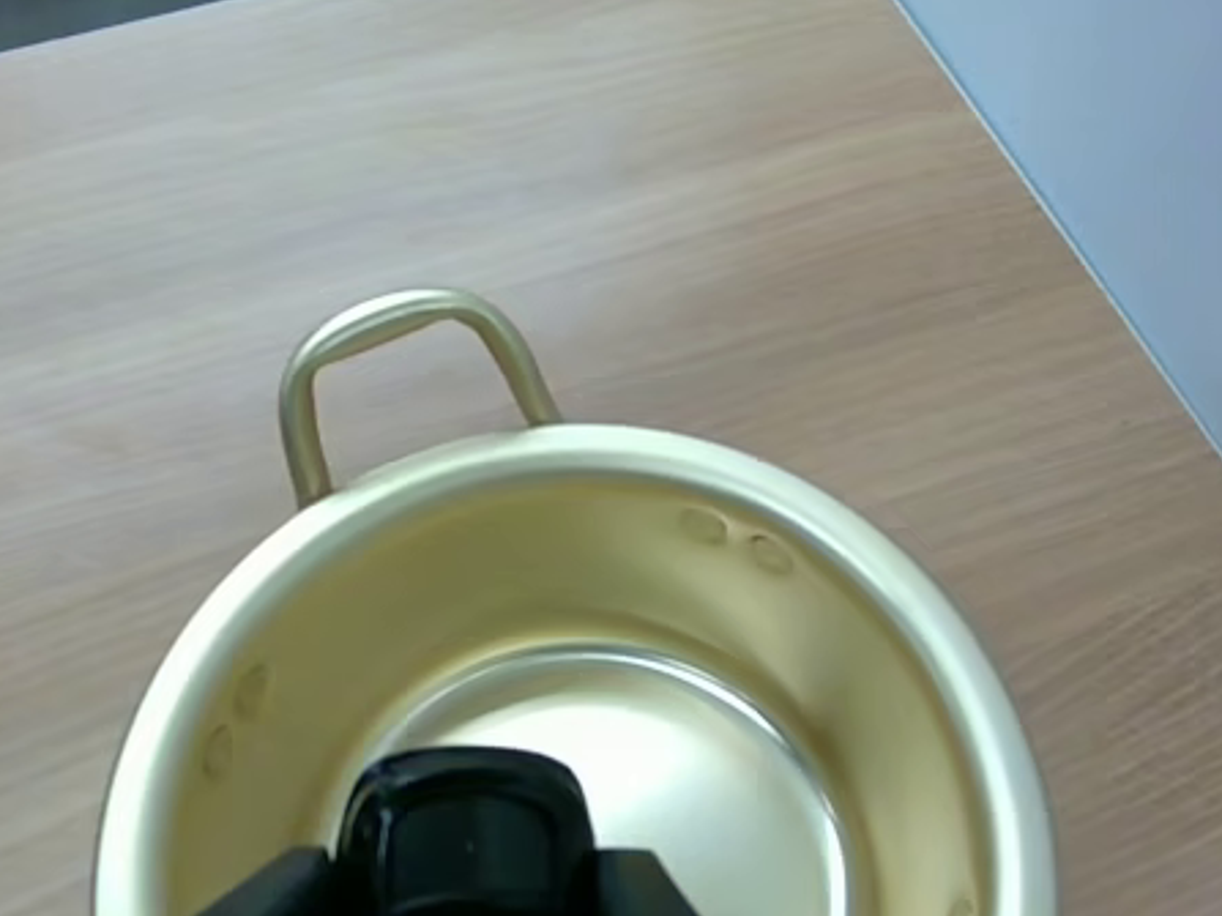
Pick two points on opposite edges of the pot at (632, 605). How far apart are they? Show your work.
Physical size ~ 15.9 cm
Opposite edges: (195, 616), (1031, 758)
Size in the image = sqrt((1031 - 195)**2 + (758 - 616)**2) = 848 px
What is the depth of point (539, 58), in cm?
37.3
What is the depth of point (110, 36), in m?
0.38
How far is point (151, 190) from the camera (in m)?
0.35
